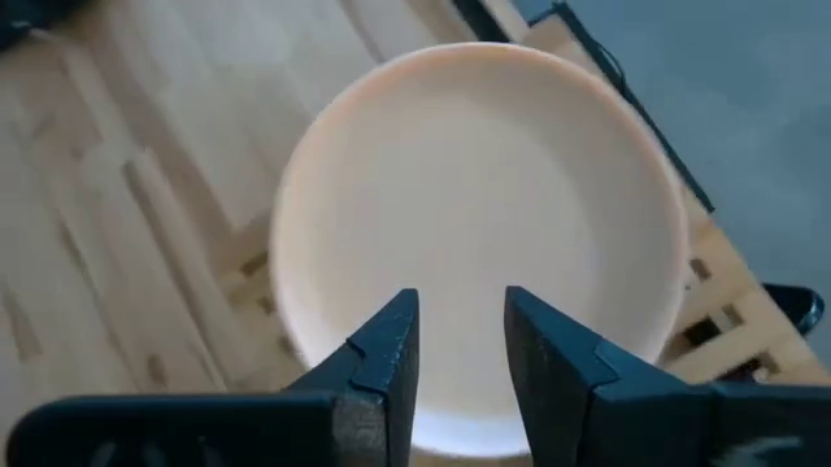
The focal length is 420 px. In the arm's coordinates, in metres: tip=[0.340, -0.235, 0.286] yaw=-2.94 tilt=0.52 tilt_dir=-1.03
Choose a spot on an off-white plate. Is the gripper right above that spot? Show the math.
Off-white plate: at (481, 180)
Going straight down, the gripper lands at: (484, 297)
Error right in the image ≈ 0.001 m
Error up in the image ≈ 0.058 m
Image right, in the arm's axes = (cos(yaw), sin(yaw)) = (cos(-2.94), sin(-2.94)) = (-0.980, -0.200)
Image up, in the arm's axes = (-sin(yaw), cos(yaw)) = (0.200, -0.980)
Move = error right × image right + error up × image up = 0.001 × (-0.980, -0.200) + 0.058 × (0.200, -0.980) = (0.011, -0.057) m
Target = tip + move = (0.340, -0.235) + (0.011, -0.057) = (0.351, -0.292) m
Length of the move = √(0.011² + (-0.057)²) = 0.058 m
Lined up (within 0.02 m)? 0.058 ≥ 0.02, so no
